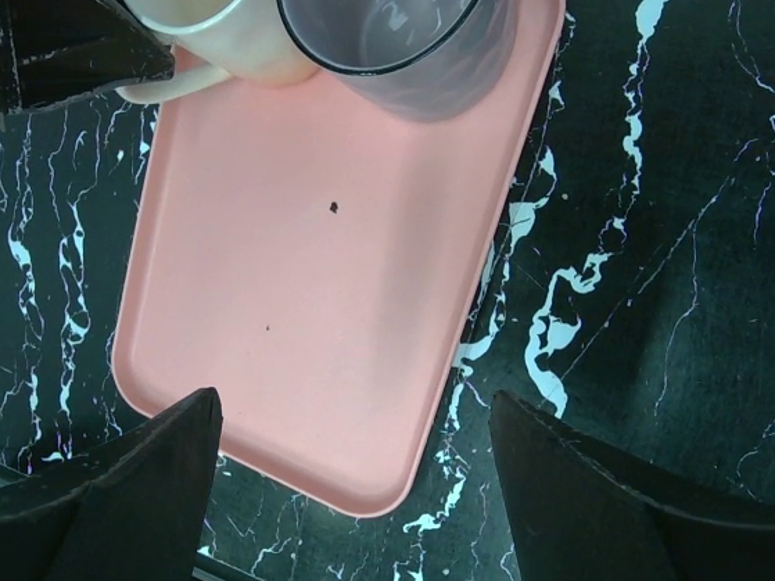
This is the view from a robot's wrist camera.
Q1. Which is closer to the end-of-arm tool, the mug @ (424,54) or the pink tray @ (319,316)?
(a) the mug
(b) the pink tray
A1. a

